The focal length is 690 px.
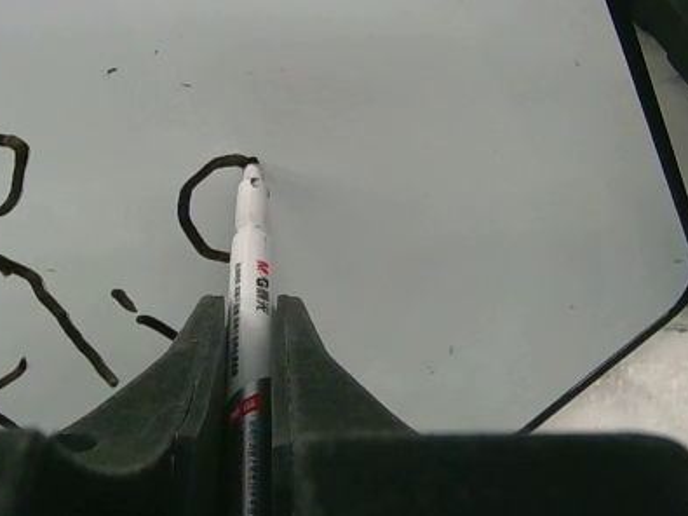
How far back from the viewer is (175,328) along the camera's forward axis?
0.200m

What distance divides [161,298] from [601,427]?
0.717 feet

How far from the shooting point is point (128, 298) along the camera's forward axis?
18.8 centimetres

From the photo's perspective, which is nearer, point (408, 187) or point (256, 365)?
point (256, 365)

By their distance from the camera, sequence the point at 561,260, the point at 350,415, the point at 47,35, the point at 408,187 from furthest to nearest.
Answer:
the point at 561,260
the point at 408,187
the point at 47,35
the point at 350,415

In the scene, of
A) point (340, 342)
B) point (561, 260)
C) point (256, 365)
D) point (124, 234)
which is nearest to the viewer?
point (256, 365)

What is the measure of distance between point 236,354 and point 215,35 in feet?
0.264

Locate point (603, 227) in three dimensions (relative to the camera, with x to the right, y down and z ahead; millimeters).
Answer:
(93, -11, 253)

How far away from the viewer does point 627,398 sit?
1.049 feet

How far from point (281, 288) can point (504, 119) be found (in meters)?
0.084

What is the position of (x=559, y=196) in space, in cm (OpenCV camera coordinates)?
(7.2, -2.1, 23.5)

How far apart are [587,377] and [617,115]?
123mm

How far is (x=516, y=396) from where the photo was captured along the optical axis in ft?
0.942

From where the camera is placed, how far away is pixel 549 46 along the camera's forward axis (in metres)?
0.200

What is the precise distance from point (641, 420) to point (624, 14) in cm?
18.8

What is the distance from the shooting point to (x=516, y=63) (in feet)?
0.654

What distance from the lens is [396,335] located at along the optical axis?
23.9 cm

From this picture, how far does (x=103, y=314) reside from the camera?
7.37 inches

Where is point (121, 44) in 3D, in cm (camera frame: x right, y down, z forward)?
(-5.1, -4.9, 15.2)

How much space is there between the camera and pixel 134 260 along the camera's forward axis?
18.3cm

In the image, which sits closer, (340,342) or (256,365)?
(256,365)

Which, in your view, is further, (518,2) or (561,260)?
(561,260)

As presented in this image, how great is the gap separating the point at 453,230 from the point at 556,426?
14.3 centimetres
